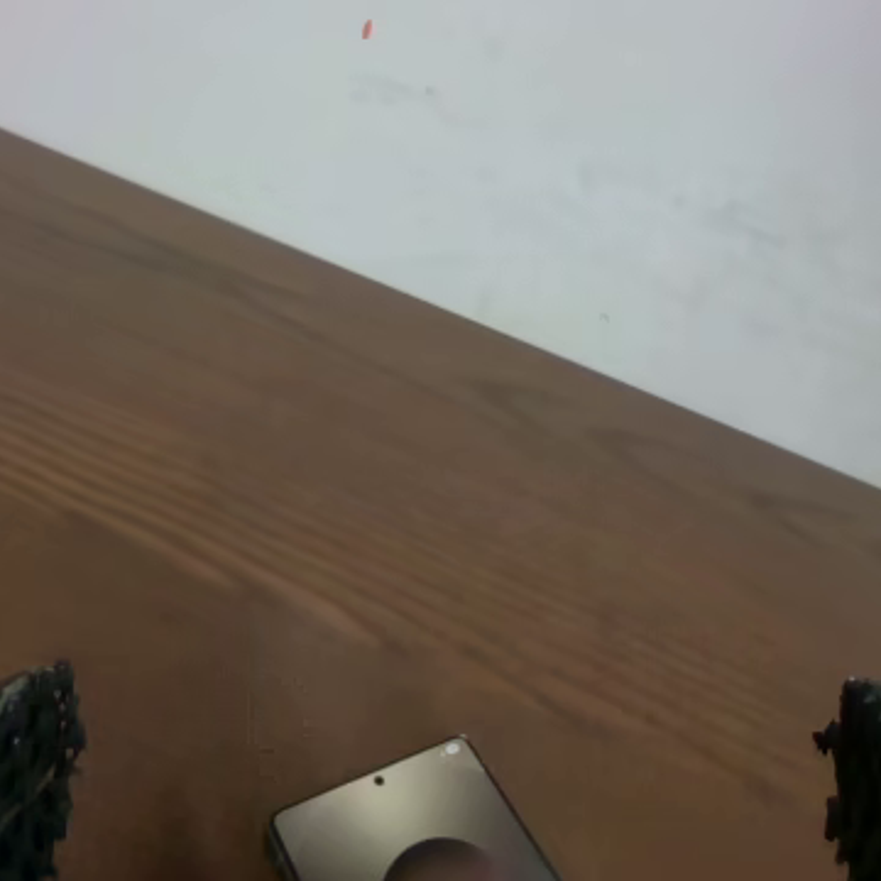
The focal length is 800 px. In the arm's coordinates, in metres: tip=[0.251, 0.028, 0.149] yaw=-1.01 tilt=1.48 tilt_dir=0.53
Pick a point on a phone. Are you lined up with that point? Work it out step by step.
Phone: pixel (419, 823)
Where the gripper would land if it went straight down: below the picture
Gap right in the picture: about 0.039 m
Gap up in the picture: about 0.088 m
Picture right, in the arm's axes = (cos(yaw), sin(yaw)) = (cos(-1.01), sin(-1.01)) = (0.532, -0.847)
Picture up, in the arm's axes = (-sin(yaw), cos(yaw)) = (0.847, 0.532)
Move = gap right * picture right + gap up * picture up = 0.039 * (0.532, -0.847) + 0.088 * (0.847, 0.532) = (0.095, 0.014) m
Target = tip + move = (0.251, 0.028) + (0.095, 0.014) = (0.346, 0.042) m
Length of the move = sqrt(0.095^2 + 0.014^2) = 0.096 m
Lined up (within 0.02 m)? 0.096 >= 0.02, so no
